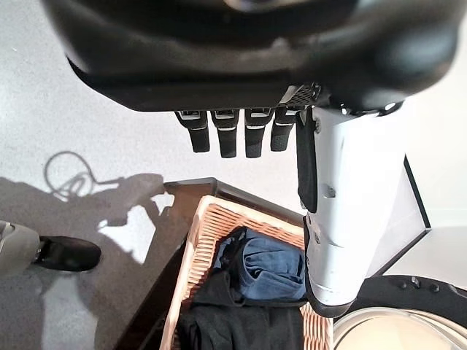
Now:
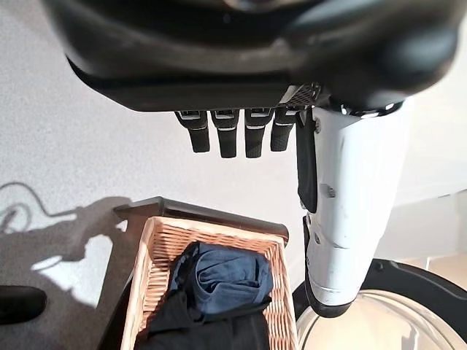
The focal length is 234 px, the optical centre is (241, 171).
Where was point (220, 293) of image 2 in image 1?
[262, 281]
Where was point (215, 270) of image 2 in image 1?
[260, 257]
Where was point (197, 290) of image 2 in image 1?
[242, 273]
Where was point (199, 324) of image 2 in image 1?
[239, 306]
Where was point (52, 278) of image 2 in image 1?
[107, 237]
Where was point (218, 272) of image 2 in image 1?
[262, 260]
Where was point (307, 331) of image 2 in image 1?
[340, 338]
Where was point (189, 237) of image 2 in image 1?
[236, 221]
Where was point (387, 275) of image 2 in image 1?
[443, 299]
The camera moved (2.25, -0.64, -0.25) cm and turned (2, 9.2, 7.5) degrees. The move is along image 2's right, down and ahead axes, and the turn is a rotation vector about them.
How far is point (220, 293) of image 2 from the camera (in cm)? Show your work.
Same point in image 1: (262, 281)
Lens distortion: small
Without the rotation = (262, 281) rotated by (-2, -9.2, -7.5) degrees = (239, 289)
Parallax in x = 239 - 220 = 19 px
Pixels from centre = 239 - 241 = -2 px
Depth = (focal length * move right - pixels from centre * move ahead) / parallax = (234 * 2.25 - (-2) * (-0.25)) / 19 = (526.5 - 0.5) / 19 = 526 / 19 = 27.7 cm
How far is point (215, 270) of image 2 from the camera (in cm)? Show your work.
Same point in image 1: (260, 257)
Lens distortion: small
Without the rotation = (260, 257) rotated by (-2, -9.2, -7.5) degrees = (234, 265)
Parallax in x = 234 - 215 = 19 px
Pixels from centre = 234 - 241 = -7 px
Depth = (focal length * move right - pixels from centre * move ahead) / parallax = (234 * 2.25 - (-7) * (-0.25)) / 19 = (526.5 - 1.75) / 19 = 524.75 / 19 = 27.6 cm
